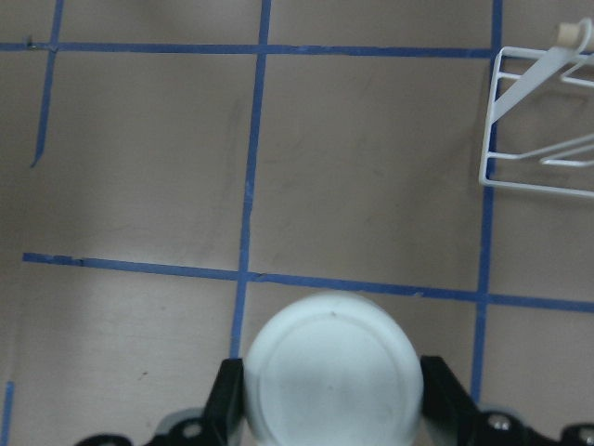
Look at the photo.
In this image, the depth of the surface at (354,172) is roughly 438 mm.
In the real scene, the surface at (325,371) and the surface at (396,32) are separated by 397 mm, point to point.
The camera is separated from the surface at (2,288) by 477 mm.
